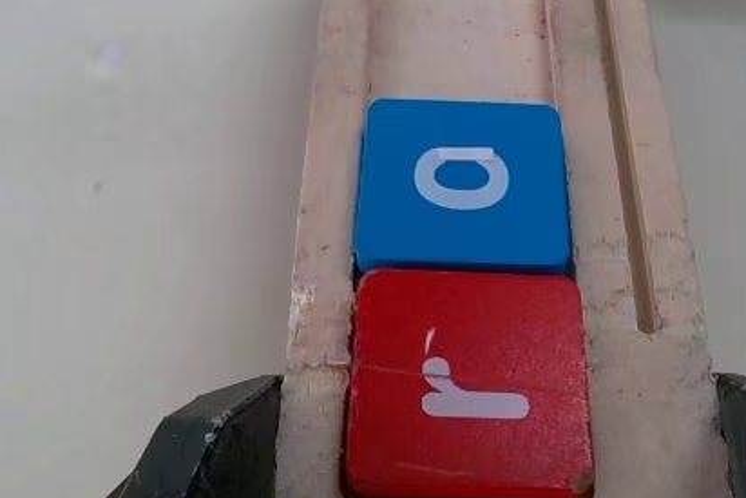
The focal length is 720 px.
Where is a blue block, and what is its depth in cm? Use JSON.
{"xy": [462, 180], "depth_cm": 11.0}
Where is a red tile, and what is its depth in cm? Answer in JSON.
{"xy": [466, 402], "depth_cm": 9.4}
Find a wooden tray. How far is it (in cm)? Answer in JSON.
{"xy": [451, 4], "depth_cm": 13.4}
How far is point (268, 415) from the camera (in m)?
0.094
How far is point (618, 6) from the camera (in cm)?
13.2
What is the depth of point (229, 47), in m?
0.169
